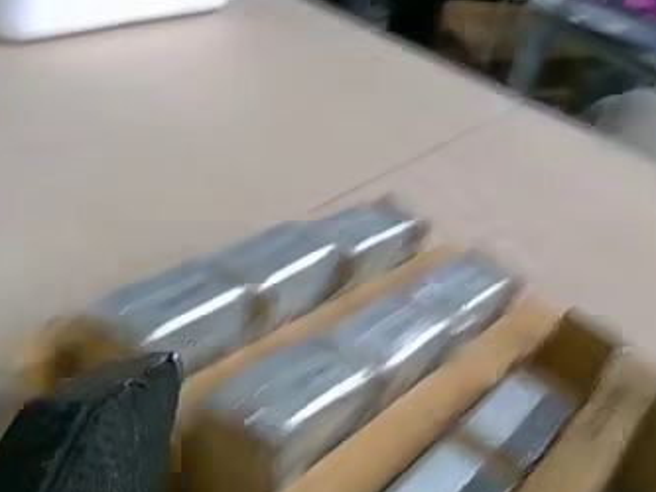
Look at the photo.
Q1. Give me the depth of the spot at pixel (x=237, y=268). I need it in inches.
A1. 9.5

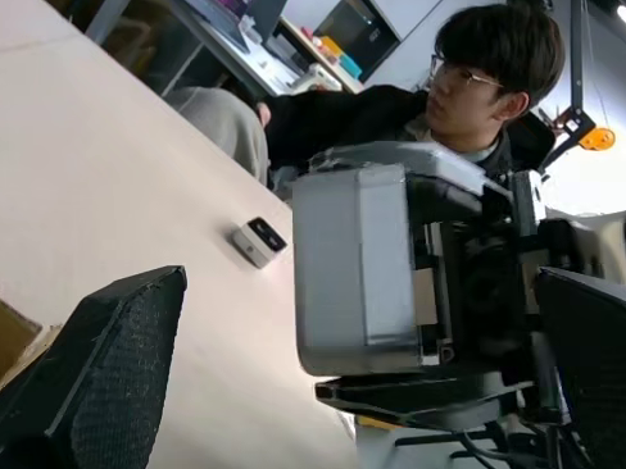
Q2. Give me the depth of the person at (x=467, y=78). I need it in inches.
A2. 35.6

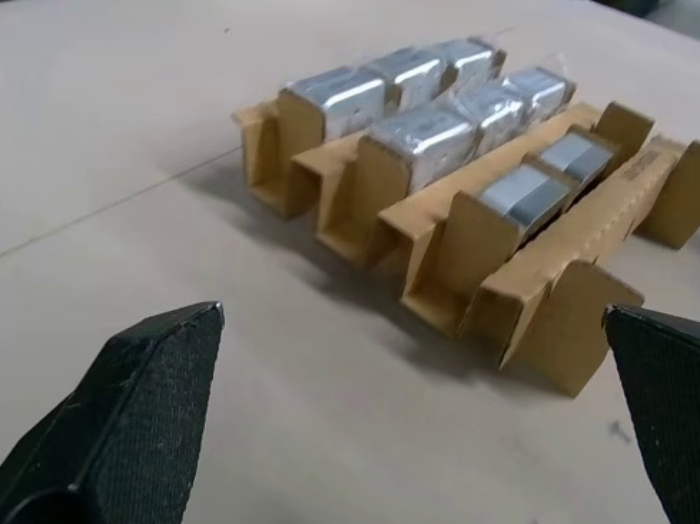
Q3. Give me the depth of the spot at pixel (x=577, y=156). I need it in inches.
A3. 9.1

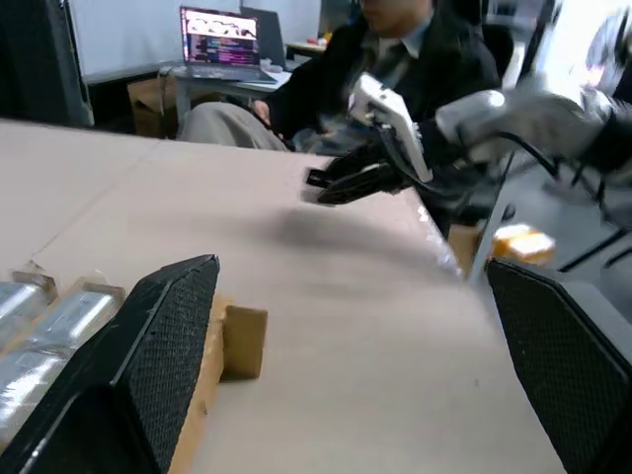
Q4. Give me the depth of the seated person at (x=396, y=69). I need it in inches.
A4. 35.6

